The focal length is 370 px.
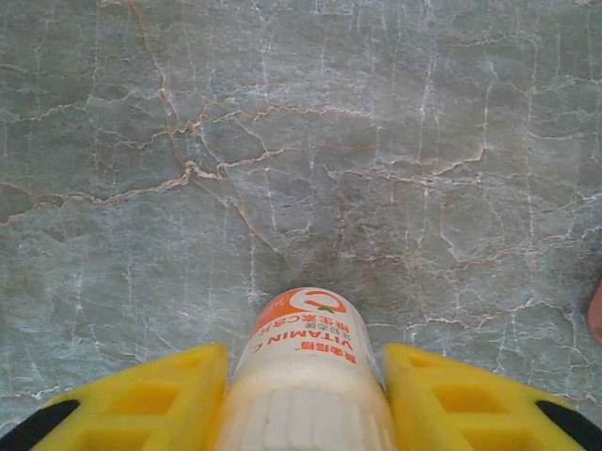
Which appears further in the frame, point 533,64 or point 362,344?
point 533,64

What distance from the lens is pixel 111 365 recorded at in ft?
0.502

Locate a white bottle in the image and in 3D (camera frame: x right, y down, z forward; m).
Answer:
[306,343], at (0.000, 0.028, 0.085)

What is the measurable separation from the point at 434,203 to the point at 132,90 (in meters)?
0.119

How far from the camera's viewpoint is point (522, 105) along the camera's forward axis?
0.125m

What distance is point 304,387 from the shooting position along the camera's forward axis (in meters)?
0.071

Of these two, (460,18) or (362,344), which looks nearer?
(362,344)

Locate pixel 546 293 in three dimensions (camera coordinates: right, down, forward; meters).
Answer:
(0.089, 0.026, 0.134)

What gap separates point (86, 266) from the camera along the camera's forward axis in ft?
0.484

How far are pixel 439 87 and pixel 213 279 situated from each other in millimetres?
109

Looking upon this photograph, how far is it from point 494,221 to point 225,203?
9.9 cm

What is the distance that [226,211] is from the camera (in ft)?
0.458

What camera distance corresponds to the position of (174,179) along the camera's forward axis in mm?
139

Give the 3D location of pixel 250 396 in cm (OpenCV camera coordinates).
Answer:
(-1.1, 3.4, 7.2)

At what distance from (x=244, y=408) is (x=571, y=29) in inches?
5.90

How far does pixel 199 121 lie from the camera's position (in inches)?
5.33

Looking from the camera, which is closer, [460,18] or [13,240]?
[460,18]

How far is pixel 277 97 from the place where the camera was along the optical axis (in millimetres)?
132
